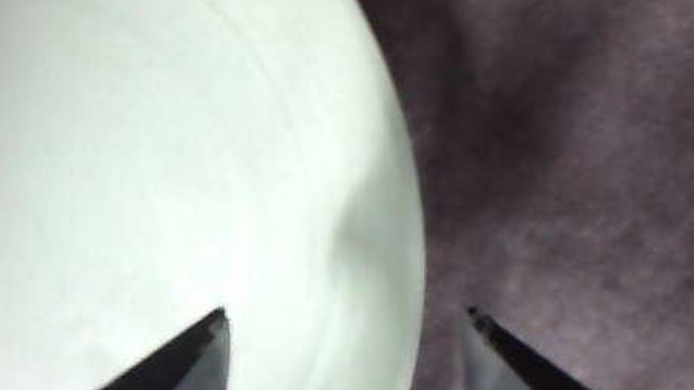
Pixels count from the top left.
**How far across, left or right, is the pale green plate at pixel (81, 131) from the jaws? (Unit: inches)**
Left by 2.6 in

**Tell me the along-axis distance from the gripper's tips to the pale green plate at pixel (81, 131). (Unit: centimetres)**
4.9 cm

